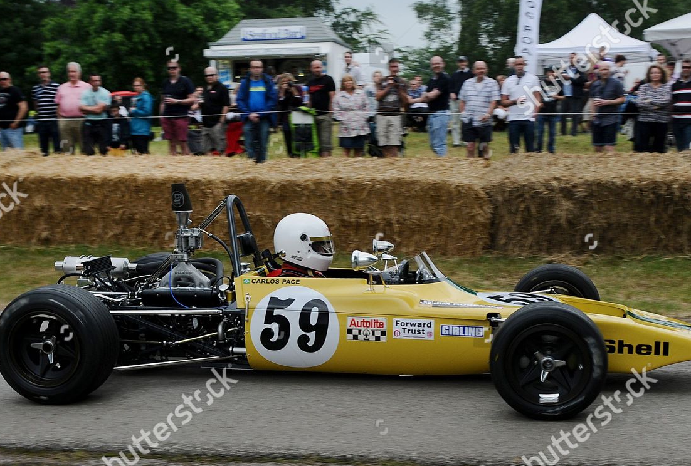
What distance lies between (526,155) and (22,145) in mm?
7627

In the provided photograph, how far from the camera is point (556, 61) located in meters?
21.1

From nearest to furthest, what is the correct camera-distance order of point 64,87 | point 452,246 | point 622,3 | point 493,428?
point 493,428 < point 452,246 < point 64,87 < point 622,3

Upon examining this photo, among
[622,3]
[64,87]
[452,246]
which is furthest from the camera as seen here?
[622,3]

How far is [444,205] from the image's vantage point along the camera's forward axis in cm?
1008

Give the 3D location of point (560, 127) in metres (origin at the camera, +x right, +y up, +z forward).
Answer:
(3.66, 1.79, 15.10)

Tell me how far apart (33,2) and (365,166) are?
32225 millimetres

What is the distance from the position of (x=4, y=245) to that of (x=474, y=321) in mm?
7606

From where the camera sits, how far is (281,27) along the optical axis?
91.2ft

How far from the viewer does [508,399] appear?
5061 millimetres

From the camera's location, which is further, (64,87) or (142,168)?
(64,87)

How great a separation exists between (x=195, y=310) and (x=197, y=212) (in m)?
4.93

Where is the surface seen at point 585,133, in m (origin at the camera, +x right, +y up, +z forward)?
(3.99, 1.66, 14.79)

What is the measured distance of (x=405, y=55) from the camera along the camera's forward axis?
3149 cm

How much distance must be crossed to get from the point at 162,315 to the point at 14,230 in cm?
588

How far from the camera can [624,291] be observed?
880cm

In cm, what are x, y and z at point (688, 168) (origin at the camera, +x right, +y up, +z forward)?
(381, 72, 982)

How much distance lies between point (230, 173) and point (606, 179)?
438cm

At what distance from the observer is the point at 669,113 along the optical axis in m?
11.7

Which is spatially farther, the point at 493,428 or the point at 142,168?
the point at 142,168

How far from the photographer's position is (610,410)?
5234mm

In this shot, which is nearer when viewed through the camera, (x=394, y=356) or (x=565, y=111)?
(x=394, y=356)

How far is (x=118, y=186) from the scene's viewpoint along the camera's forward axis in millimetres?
10888
